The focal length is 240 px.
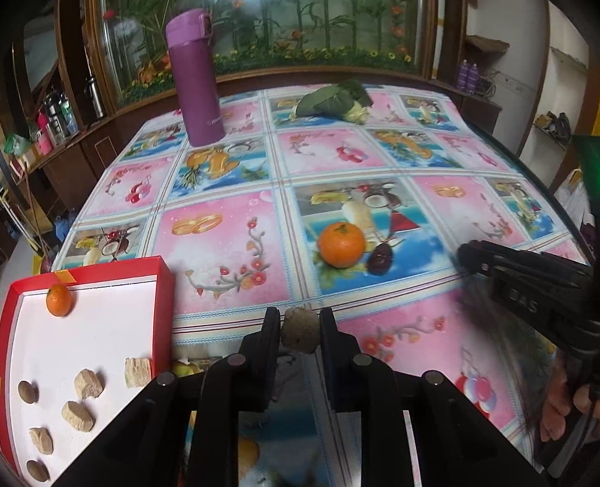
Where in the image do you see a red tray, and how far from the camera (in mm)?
(162, 300), 143 mm

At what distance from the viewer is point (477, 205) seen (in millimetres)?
234

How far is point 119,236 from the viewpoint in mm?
217

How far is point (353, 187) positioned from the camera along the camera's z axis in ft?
0.813

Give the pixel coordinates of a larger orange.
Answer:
(342, 244)

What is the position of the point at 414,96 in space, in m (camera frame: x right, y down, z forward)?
(0.272, -0.355, 0.444)

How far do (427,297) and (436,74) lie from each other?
1698 mm

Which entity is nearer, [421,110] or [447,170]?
[447,170]

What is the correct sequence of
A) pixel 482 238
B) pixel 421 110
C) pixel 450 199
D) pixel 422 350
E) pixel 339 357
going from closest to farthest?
1. pixel 339 357
2. pixel 422 350
3. pixel 482 238
4. pixel 450 199
5. pixel 421 110

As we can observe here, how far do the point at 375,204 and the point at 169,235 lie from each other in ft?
0.686

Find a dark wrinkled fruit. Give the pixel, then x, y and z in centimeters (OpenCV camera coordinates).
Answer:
[381,257], at (6.1, 1.0, 17.1)

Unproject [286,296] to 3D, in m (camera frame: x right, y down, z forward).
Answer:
(-0.010, 0.038, 0.169)

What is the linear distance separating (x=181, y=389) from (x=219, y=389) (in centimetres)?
1.7

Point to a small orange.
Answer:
(59, 299)

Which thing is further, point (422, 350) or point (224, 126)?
point (224, 126)

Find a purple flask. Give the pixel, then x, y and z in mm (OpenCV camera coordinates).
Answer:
(195,74), at (-147, -242, 253)

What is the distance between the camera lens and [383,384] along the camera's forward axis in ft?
0.214

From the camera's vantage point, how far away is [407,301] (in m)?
0.162

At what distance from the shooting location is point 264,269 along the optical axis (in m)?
0.185

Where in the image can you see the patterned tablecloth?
(224,238)

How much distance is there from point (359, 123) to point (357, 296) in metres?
0.332

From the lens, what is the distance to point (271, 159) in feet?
0.967

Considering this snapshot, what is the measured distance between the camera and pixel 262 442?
10.2cm
